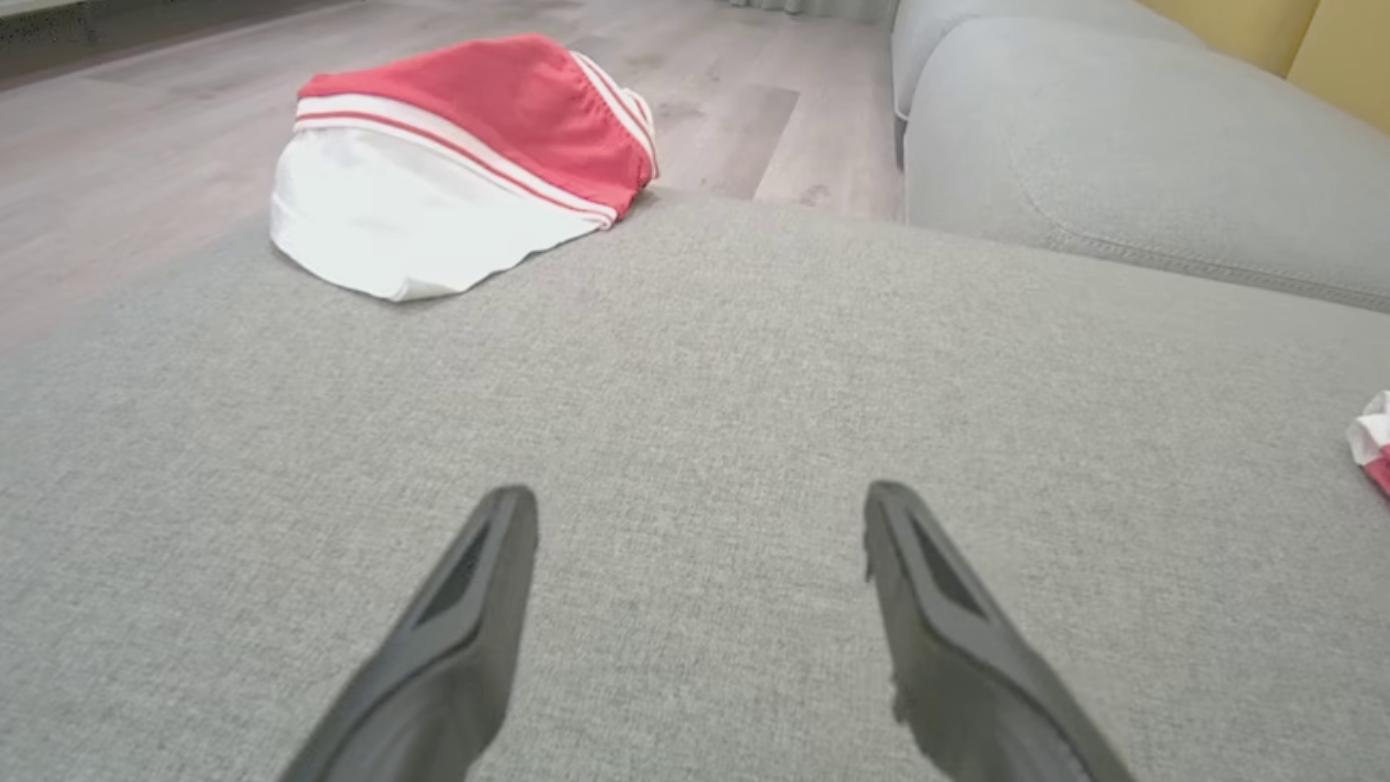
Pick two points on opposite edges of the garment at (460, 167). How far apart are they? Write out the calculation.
Actual size ≈ 19.6 cm
Opposite edges: (273, 209), (652, 125)
Size in pixels = √((652 - 273)² + (209 - 125)²) = 388 px
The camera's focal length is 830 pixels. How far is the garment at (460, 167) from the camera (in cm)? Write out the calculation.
Depth = focal length · actual size / size in pixels = 830 · 19.6 / 388 = 41.9 cm
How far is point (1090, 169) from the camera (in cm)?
68.6
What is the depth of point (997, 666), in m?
0.074
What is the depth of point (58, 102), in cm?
157.4
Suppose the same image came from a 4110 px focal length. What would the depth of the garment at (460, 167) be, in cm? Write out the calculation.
Depth = focal length · actual size / size in pixels = 4110 · 19.6 / 388 = 207.6 cm
